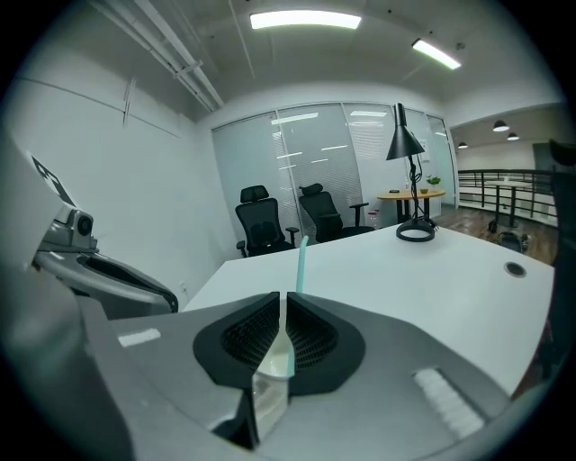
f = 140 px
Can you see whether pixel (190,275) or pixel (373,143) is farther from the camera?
pixel (373,143)

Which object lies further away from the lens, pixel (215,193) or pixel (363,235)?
pixel (215,193)

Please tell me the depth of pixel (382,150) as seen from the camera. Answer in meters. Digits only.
1.82

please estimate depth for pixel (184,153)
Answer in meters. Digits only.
1.48

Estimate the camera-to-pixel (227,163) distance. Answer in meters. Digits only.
1.89

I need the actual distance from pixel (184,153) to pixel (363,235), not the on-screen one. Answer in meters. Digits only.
2.23

